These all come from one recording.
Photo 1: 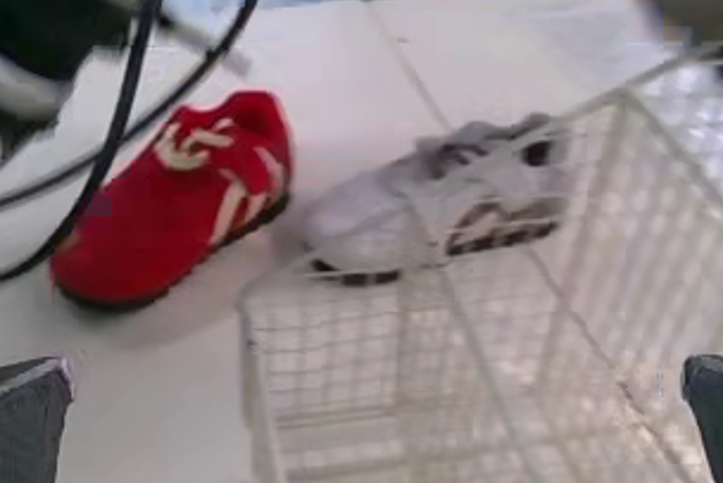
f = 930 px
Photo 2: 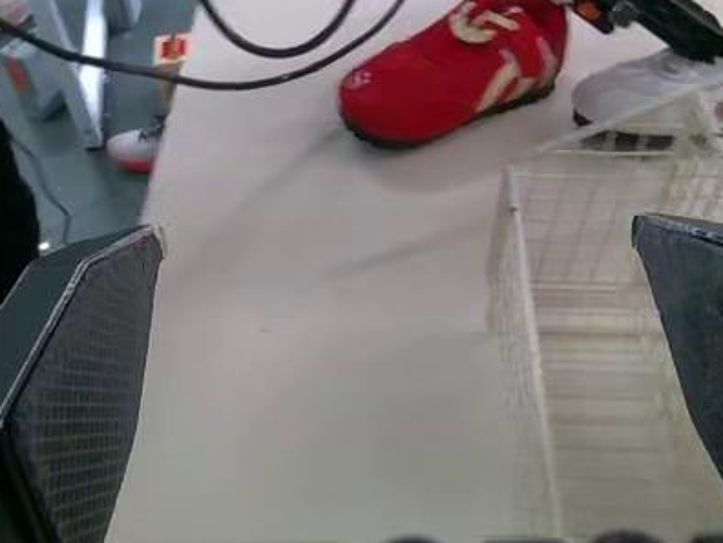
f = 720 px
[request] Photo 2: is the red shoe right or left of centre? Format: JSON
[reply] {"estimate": "right"}
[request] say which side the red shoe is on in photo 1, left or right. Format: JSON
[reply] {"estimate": "left"}
